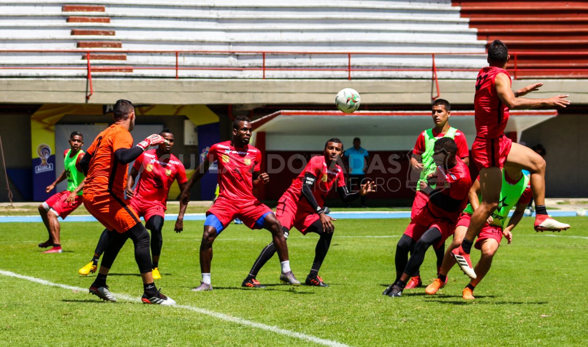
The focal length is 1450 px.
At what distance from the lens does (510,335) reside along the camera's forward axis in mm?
11211

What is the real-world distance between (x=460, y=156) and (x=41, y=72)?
35207 millimetres

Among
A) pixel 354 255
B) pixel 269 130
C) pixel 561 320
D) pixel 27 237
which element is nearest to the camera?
pixel 561 320

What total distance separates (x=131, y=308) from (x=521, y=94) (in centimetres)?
431

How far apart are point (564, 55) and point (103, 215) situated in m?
44.2

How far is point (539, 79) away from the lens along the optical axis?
51375 mm

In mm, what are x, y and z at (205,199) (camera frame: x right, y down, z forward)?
(-3212, 943, 52719)

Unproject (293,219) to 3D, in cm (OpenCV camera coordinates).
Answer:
(0, 59, 1841)

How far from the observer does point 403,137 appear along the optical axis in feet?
168

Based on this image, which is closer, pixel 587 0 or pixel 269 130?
pixel 269 130

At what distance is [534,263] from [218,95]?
26.5 metres

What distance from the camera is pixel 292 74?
52687mm

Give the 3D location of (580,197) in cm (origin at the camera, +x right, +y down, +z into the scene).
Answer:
(1097, 91, 5556)

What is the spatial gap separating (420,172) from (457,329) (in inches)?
271

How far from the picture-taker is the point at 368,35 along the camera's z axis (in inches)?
2212

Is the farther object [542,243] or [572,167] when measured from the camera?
[572,167]

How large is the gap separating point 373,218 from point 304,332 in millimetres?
28076

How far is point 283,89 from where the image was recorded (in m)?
47.7

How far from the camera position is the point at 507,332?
1141 cm

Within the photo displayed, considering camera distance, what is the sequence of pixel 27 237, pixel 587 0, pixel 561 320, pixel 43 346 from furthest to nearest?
pixel 587 0, pixel 27 237, pixel 561 320, pixel 43 346

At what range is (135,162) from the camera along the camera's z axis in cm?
2019

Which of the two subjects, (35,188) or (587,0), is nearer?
(35,188)

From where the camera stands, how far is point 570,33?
190 feet
